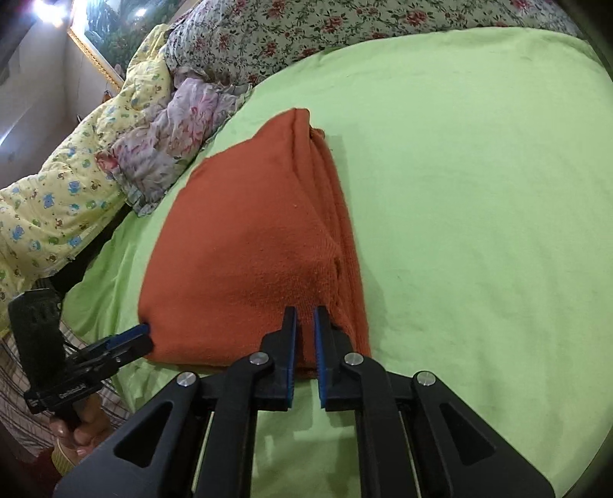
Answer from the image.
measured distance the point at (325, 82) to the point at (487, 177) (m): 0.352
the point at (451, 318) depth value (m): 0.102
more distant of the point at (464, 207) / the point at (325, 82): point at (325, 82)
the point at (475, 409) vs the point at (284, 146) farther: point at (284, 146)
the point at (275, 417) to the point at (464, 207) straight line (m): 0.177
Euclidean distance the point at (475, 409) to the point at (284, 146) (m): 0.232
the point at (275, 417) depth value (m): 0.113
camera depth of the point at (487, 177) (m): 0.127
